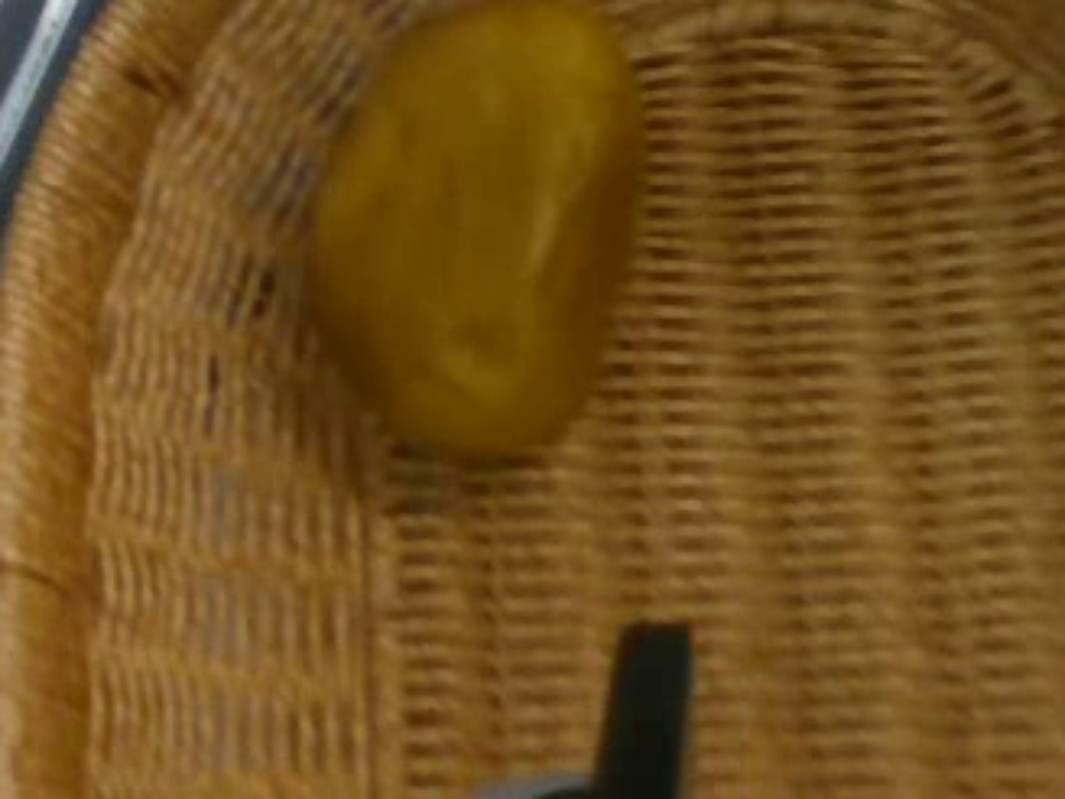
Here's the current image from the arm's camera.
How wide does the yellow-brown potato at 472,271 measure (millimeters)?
approx. 60 millimeters
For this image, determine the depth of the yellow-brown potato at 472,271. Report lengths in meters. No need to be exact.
approx. 0.36 meters
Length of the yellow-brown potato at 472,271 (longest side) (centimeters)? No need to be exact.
approx. 9 centimeters
